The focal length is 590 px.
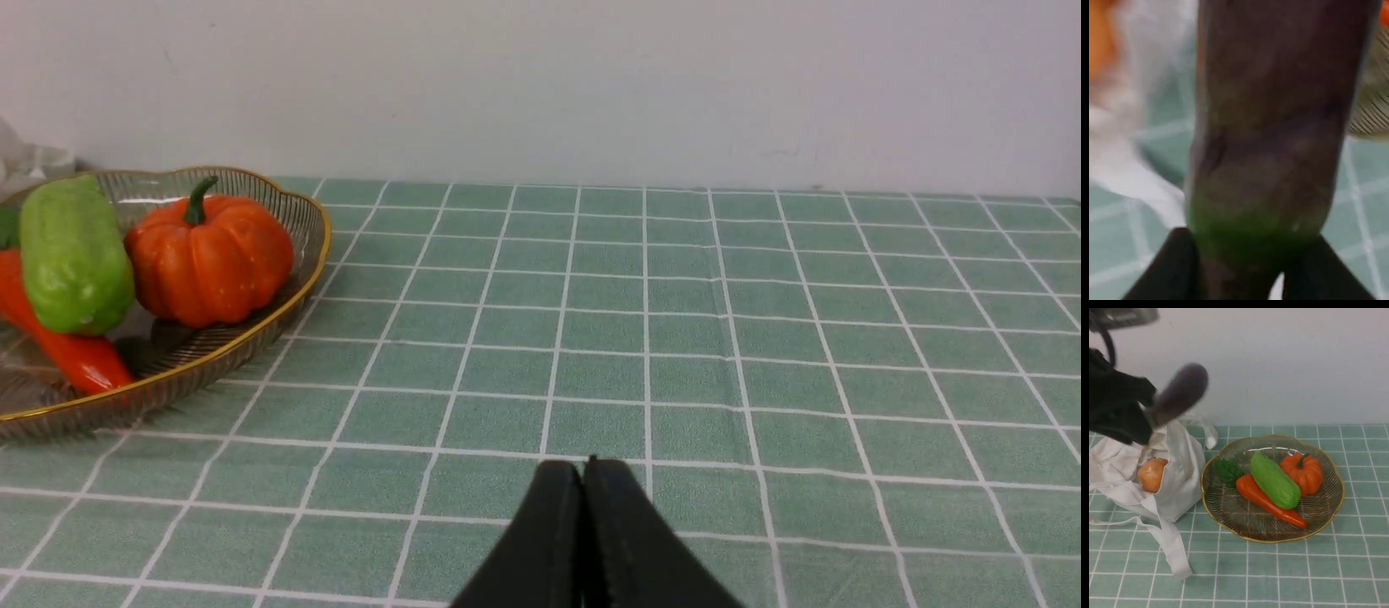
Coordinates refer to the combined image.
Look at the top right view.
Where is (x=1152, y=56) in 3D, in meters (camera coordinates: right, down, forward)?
(-0.043, -0.046, 0.288)

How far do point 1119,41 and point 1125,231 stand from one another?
12.4cm

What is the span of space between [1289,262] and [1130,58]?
191 mm

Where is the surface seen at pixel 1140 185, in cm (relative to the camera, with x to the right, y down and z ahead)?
(-5.5, 1.9, 33.2)

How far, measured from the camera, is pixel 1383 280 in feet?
1.295

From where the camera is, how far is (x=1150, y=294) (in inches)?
3.49

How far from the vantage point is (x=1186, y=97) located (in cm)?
35.1

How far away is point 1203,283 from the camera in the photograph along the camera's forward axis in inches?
3.86

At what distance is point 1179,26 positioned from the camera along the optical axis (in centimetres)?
30.4

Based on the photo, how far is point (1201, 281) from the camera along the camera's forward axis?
9.8 centimetres

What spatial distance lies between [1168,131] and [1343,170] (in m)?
0.116

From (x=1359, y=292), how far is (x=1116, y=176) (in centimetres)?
25.7

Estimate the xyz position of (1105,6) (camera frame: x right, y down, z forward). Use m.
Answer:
(-0.060, -0.065, 0.263)

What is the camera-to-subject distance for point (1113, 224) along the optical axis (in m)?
0.343

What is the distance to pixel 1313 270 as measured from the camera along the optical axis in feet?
0.318

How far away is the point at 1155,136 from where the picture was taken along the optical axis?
1.138 ft

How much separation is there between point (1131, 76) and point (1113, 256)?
0.120 m
